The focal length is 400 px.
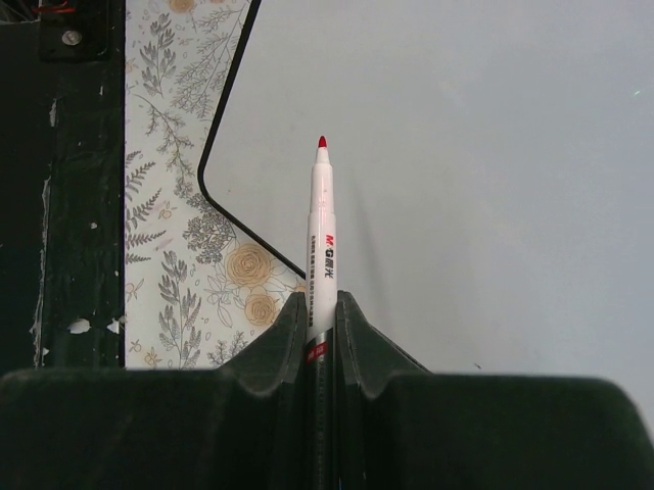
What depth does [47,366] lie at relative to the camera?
0.32m

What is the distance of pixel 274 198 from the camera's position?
31.3cm

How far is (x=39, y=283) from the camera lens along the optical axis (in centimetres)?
34.2

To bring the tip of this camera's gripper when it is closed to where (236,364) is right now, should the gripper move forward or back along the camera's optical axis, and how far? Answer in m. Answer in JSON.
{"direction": "back", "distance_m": 0.074}

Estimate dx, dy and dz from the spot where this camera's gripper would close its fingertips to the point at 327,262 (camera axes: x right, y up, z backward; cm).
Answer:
(0.1, 1.5, 2.0)

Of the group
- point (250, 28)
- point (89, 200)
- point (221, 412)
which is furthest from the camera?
point (89, 200)

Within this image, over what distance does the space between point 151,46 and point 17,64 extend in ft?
0.44

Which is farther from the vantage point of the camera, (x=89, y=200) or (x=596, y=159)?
(x=89, y=200)

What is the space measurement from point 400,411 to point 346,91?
233 mm

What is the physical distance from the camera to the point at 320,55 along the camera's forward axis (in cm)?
23.7

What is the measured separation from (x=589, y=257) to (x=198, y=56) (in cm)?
40.7

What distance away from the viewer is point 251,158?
307 millimetres

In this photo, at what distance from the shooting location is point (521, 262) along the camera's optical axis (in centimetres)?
22.4

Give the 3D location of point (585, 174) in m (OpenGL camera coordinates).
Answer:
(0.122, 0.036, -0.188)

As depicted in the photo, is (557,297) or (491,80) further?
(557,297)

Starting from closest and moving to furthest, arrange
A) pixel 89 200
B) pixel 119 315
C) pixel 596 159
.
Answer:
pixel 596 159
pixel 119 315
pixel 89 200

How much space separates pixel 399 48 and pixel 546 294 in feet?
0.52

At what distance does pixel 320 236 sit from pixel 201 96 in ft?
1.11

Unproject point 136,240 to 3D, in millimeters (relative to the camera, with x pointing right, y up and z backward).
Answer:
(-171, 8, -357)

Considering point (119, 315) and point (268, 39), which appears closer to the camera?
point (268, 39)

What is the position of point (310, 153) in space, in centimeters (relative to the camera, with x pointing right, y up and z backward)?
(-1.2, 6.6, -27.5)

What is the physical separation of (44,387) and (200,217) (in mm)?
351

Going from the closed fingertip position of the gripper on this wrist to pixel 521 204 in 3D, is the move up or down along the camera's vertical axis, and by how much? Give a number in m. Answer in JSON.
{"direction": "up", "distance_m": 0.043}

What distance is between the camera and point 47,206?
0.36 m

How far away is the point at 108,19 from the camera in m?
0.43

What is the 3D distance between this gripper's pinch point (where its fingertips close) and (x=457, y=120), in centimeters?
12.9

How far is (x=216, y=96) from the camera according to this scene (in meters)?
0.41
